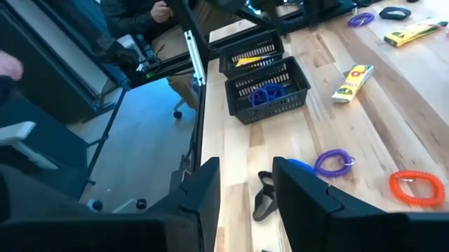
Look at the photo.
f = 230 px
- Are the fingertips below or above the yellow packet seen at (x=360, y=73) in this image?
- below
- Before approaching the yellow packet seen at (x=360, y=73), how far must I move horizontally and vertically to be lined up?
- 23.4 centimetres to the right; 0.1 centimetres up
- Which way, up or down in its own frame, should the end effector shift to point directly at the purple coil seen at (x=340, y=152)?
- down
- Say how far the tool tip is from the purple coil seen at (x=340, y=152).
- ~30.2 centimetres
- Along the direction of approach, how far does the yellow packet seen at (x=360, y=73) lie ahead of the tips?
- ~33.2 centimetres
